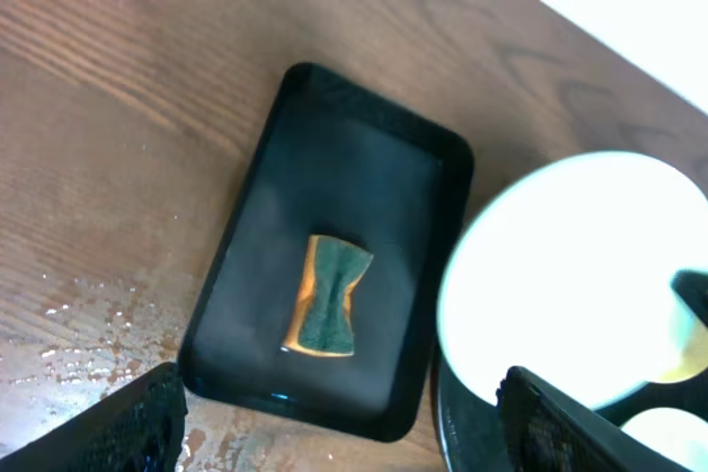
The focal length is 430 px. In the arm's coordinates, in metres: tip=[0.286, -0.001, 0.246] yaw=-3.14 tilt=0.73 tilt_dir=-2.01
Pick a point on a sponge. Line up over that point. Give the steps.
Sponge: pixel (320, 334)
Going straight down, the gripper lands at: (223, 337)
Offset right in the image ≈ 0.069 m
Offset up in the image ≈ 0.003 m
Image right, in the arm's axes = (cos(yaw), sin(yaw)) = (cos(-3.14), sin(-3.14)) = (-1.000, -0.002)
Image up, in the arm's axes = (-sin(yaw), cos(yaw)) = (0.002, -1.000)
Move = offset right × image right + offset up × image up = 0.069 × (-1.000, -0.002) + 0.003 × (0.002, -1.000) = (-0.069, -0.003) m
Goal = tip + move = (0.286, -0.001) + (-0.069, -0.003) = (0.217, -0.004) m
Length of the move = √((-0.069)² + (-0.003)²) = 0.069 m
Lined up before the move (within 0.02 m)? 0.069 ≥ 0.02, so no
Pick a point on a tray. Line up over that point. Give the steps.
Tray: pixel (358, 176)
Going straight down, the gripper lands at: (223, 337)
Offset right in the image ≈ 0.110 m
Offset up in the image ≈ 0.143 m
Image right, in the arm's axes = (cos(yaw), sin(yaw)) = (cos(-3.14), sin(-3.14)) = (-1.000, -0.002)
Image up, in the arm's axes = (-sin(yaw), cos(yaw)) = (0.002, -1.000)
Move = offset right × image right + offset up × image up = 0.110 × (-1.000, -0.002) + 0.143 × (0.002, -1.000) = (-0.110, -0.143) m
Goal = tip + move = (0.286, -0.001) + (-0.110, -0.143) = (0.176, -0.144) m
Length of the move = √((-0.110)² + (-0.143)²) = 0.180 m
Lined up before the move (within 0.02 m)? 0.180 ≥ 0.02, so no
